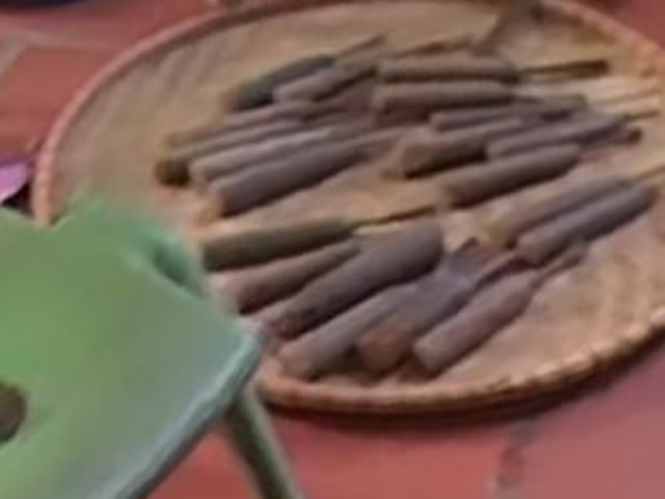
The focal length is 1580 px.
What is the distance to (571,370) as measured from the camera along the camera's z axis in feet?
3.13

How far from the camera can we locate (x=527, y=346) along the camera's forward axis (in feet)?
3.25

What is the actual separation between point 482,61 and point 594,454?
401 mm

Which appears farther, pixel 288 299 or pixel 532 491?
pixel 288 299

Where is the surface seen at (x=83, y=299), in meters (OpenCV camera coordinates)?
(-0.102, 0.020, 0.656)

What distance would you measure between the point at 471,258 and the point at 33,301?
454 mm

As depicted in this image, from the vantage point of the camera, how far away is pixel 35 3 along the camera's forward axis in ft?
4.48

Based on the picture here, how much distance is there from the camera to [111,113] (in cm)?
117.2

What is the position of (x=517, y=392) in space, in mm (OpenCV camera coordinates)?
(110, 84, 938)

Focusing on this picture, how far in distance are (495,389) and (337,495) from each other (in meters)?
0.12

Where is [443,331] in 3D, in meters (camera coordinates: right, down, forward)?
(0.068, 0.050, 0.964)

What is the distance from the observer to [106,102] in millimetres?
1173

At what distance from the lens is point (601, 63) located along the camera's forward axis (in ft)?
3.93

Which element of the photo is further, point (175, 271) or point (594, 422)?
point (594, 422)

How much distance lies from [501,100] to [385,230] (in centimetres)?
17.4

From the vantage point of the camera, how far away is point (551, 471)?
0.91 meters

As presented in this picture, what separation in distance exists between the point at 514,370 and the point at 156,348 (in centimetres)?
36.4

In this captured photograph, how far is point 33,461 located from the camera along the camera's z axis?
0.60 m

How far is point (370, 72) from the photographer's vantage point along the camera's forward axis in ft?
3.94

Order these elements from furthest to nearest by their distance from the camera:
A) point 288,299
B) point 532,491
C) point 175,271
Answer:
point 288,299 > point 532,491 > point 175,271

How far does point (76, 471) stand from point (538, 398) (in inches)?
16.17

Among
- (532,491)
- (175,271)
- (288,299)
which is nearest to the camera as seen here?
(175,271)
